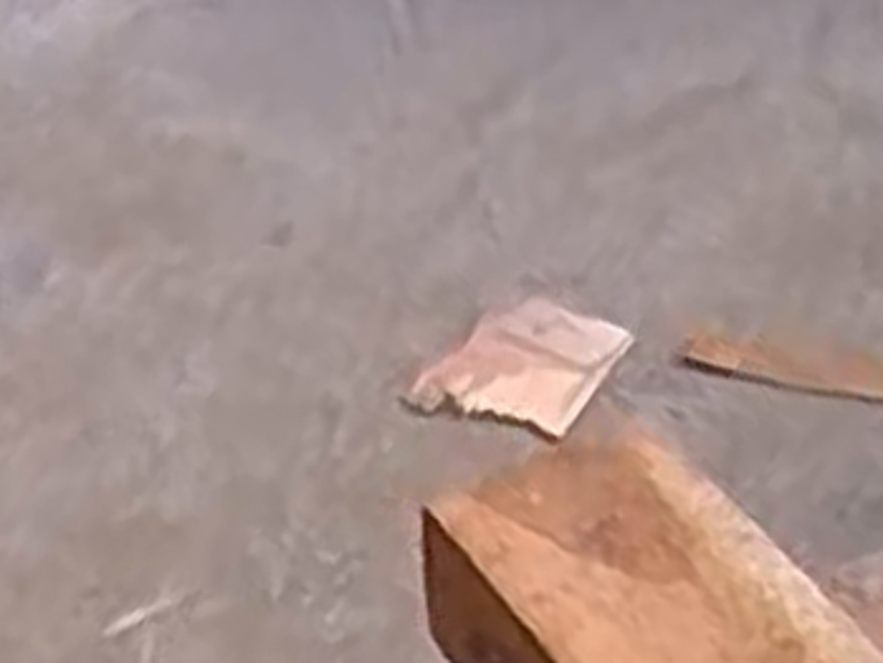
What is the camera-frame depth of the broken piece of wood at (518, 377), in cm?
81.8
